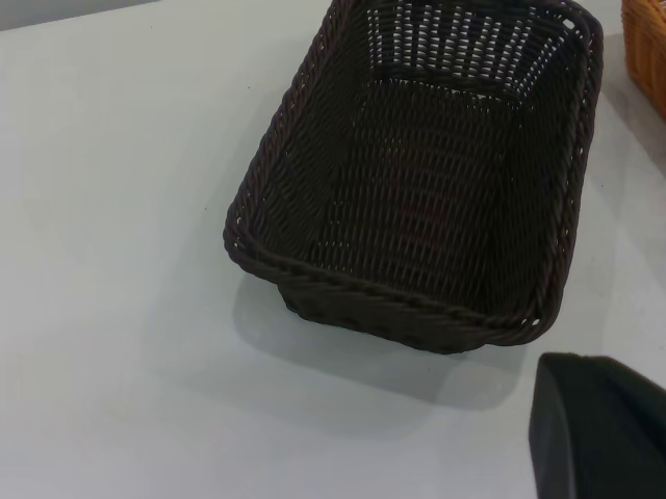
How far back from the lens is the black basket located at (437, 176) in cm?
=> 52.0
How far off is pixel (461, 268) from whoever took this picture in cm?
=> 47.6
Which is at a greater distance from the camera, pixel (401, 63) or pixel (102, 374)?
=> pixel (401, 63)
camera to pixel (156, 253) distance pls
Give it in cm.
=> 50.4
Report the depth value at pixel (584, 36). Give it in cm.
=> 48.5
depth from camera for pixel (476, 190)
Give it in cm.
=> 51.4
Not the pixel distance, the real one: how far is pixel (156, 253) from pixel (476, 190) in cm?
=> 25.9
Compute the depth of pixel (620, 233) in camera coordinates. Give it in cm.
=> 50.7
